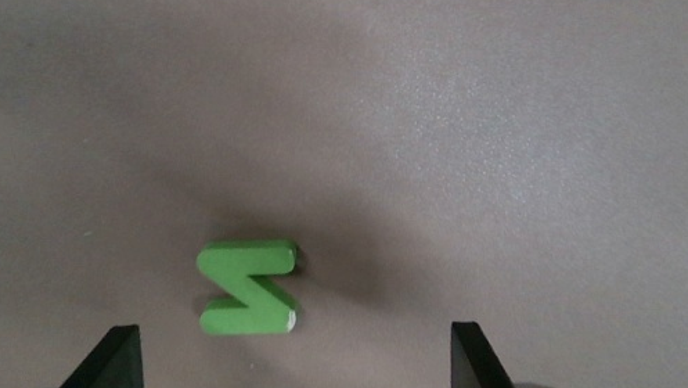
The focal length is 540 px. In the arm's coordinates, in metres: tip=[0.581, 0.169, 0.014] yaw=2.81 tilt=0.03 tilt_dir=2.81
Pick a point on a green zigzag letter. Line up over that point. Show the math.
Green zigzag letter: at (259, 306)
Where the gripper would land: (297, 317)
Offset right in the image: about -0.012 m
Offset up in the image: about 0.004 m
Image right, in the arm's axes = (cos(yaw), sin(yaw)) = (cos(2.81), sin(2.81)) = (-0.946, 0.326)
Image up, in the arm's axes = (-sin(yaw), cos(yaw)) = (-0.326, -0.946)
Move = offset right * image right + offset up * image up = -0.012 * (-0.946, 0.326) + 0.004 * (-0.326, -0.946) = (0.010, -0.008) m
Target = tip + move = (0.581, 0.169) + (0.010, -0.008) = (0.591, 0.161) m
Distance to move = sqrt(0.010^2 + (-0.008)^2) = 0.013 m
Already lined up (within 0.02 m)? 0.013 < 0.02, so yes
